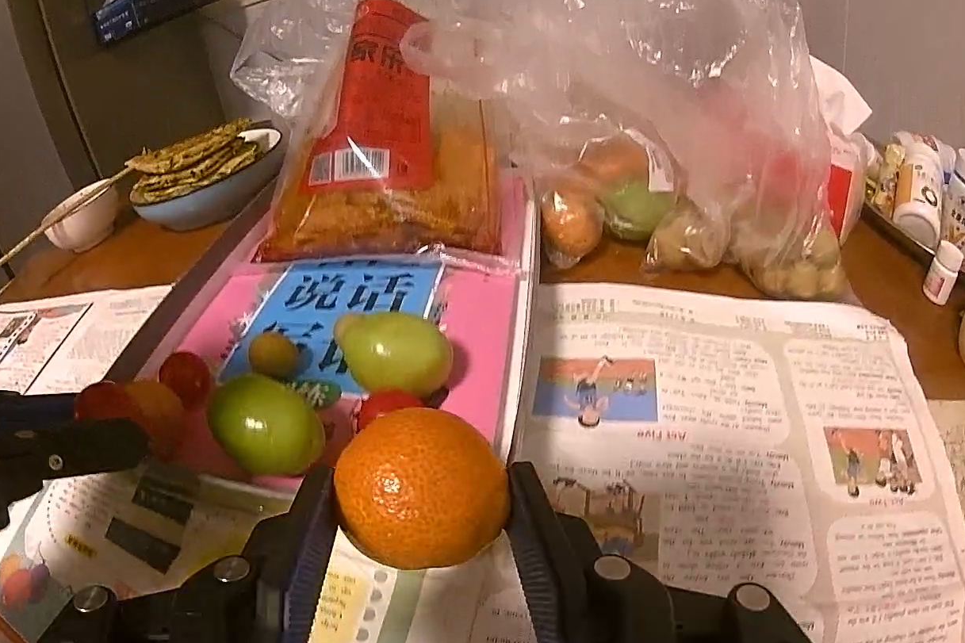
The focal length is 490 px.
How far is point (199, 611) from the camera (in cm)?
6.2
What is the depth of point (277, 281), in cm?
33.0
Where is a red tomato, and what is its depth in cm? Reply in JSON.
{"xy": [184, 372], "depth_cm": 23.9}
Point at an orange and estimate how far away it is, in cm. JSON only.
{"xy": [418, 483], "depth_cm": 10.2}
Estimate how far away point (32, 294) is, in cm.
43.8
